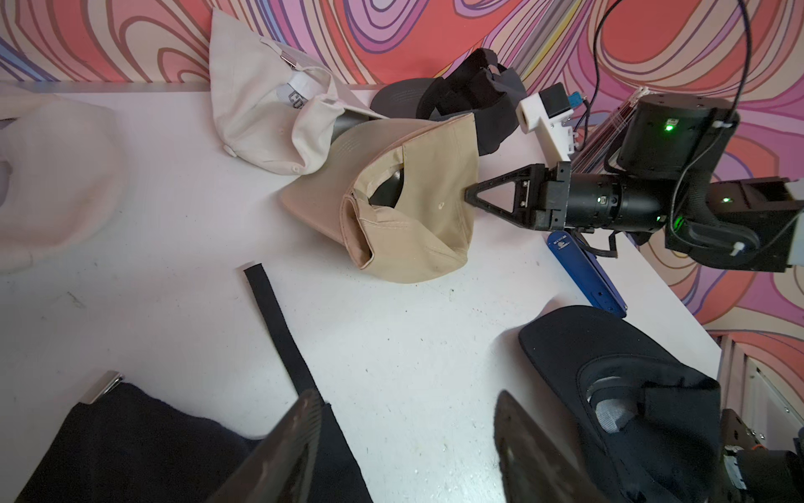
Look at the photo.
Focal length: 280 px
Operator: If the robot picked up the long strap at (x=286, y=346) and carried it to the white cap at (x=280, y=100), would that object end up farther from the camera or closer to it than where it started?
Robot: farther
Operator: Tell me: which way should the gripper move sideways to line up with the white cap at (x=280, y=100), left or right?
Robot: left
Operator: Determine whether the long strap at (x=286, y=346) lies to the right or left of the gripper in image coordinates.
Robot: left
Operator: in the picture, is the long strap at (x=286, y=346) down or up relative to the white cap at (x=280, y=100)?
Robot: down
